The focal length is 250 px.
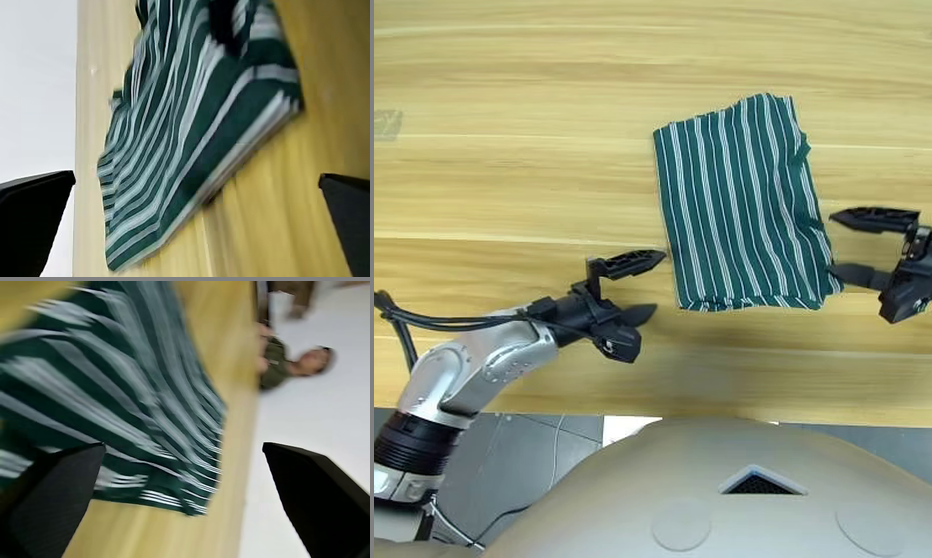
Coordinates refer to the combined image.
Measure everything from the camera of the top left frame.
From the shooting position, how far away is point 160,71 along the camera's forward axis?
9.05 inches

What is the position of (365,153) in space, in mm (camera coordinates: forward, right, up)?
(91, 65, -6)

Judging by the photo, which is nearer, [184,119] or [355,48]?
[355,48]

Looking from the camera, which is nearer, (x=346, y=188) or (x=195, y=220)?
(x=346, y=188)

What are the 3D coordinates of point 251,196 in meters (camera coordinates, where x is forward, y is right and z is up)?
(0.136, 0.036, -0.031)

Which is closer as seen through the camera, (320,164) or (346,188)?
(346,188)

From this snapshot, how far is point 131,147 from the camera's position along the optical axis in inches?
10.76

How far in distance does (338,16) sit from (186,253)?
16.5cm

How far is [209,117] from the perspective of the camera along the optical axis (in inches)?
5.74

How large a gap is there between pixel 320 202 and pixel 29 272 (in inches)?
4.14

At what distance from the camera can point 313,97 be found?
112 mm

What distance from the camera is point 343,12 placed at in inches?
4.16

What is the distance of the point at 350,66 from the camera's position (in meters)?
0.100

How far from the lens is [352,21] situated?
10.2 centimetres

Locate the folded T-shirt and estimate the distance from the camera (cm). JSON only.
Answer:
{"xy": [190, 120], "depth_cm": 16.0}

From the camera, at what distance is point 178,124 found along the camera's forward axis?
0.577 ft

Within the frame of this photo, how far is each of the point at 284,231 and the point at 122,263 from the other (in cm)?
19.7

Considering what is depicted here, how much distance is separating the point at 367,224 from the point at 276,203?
5.8 cm
